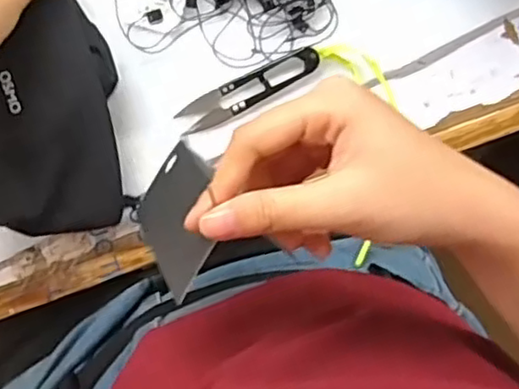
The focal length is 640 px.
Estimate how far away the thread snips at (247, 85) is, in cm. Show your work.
Endpoints: (189, 122), (319, 54)
Physical size ≈ 9.8 cm
Size in pixels = √((319 − 189)² + (122 − 54)²) = 147 px
Depth = focal length × physical size / size in pixels = 640 × 9.8 / 147 = 42.7 cm
